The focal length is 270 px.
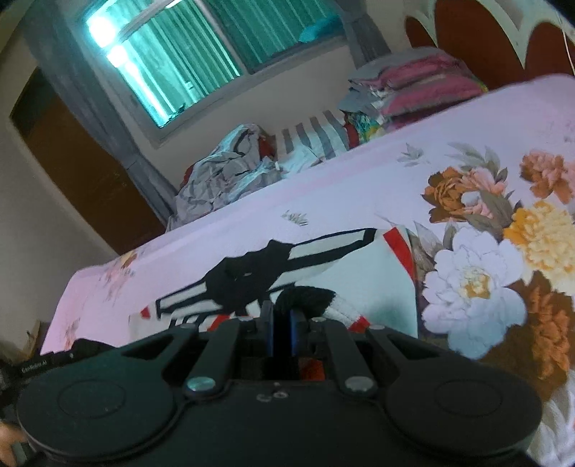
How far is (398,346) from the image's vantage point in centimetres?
7.8

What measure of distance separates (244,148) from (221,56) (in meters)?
0.85

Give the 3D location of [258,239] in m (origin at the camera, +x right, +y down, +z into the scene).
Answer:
(-0.042, -0.009, 0.457)

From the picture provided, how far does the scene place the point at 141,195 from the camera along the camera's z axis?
6.208 ft

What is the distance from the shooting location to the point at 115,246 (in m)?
2.40

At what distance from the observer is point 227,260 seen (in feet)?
1.48

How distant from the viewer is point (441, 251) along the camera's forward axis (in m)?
0.27

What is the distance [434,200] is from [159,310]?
0.49m

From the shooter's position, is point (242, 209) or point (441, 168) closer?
point (441, 168)

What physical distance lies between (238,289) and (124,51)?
6.936 feet

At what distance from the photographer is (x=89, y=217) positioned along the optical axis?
215.0cm

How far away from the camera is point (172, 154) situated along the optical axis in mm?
1841

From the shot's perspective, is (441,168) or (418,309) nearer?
(418,309)

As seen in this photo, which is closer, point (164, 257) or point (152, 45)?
point (164, 257)

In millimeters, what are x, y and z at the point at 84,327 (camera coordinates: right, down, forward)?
(-549, 228, 564)

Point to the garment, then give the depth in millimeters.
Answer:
(323, 269), 335 millimeters

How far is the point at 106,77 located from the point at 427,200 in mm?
2218

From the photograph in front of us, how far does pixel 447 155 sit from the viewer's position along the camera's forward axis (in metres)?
0.36
